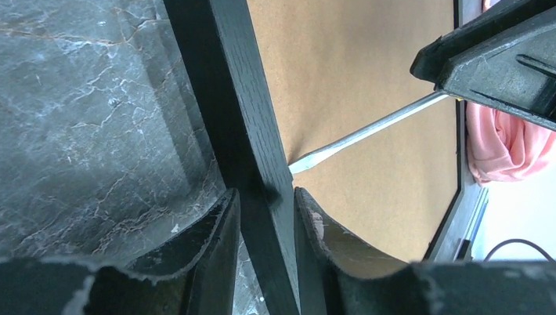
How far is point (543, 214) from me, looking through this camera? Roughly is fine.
It's 72 centimetres away.
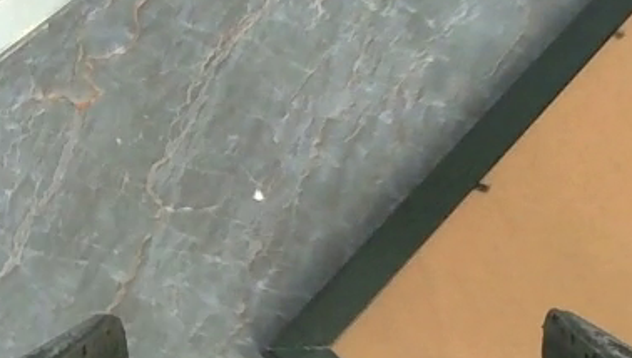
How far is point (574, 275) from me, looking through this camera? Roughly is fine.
It's 32 centimetres away.
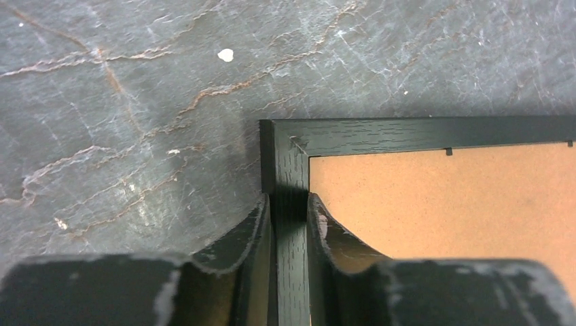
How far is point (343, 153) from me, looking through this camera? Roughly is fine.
It's 15 centimetres away.
